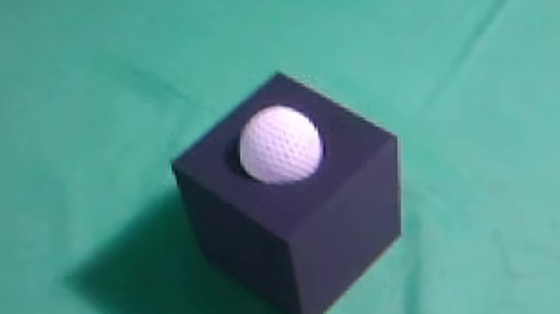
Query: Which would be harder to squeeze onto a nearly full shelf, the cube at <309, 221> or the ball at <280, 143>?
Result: the cube
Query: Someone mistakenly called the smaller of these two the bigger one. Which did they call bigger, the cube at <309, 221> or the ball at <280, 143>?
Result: the ball
